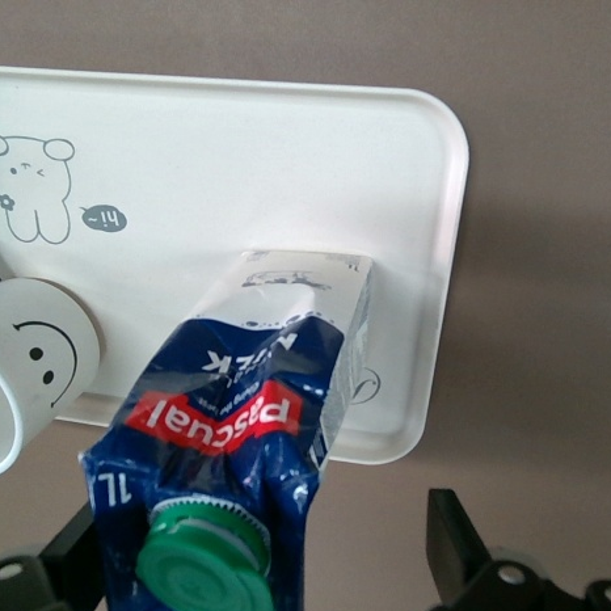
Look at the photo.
best vertical move in the frame to get away from the milk: down
the on-screen vertical direction for getting the cream tray at (222, 157) to the milk is down
Direction to move the gripper sideways, away from the cream tray at (222, 157): right.
toward the cream tray at (222, 157), the camera-relative depth direction for the milk: farther
